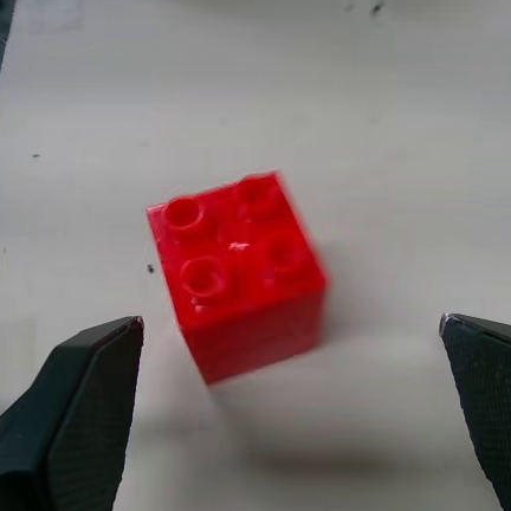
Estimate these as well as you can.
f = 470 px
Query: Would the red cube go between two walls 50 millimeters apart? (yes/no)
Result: Yes.
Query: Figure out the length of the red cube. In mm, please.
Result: Approximately 44 millimeters.
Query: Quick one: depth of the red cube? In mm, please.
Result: Approximately 94 millimeters.
